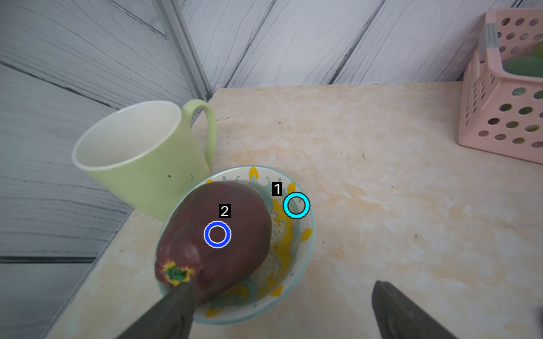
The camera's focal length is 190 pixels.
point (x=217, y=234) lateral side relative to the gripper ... left
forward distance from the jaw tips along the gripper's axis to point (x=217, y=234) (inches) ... 0.8
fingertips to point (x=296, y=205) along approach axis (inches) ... 2.5
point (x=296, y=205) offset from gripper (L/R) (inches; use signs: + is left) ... -0.7
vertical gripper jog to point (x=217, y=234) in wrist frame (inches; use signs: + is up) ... 0.4
